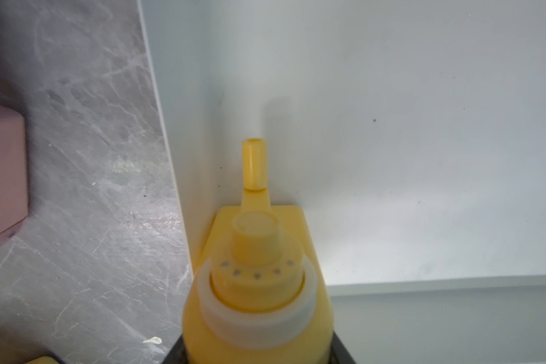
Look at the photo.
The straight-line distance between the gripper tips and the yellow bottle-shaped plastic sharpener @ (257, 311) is 3.9 cm.
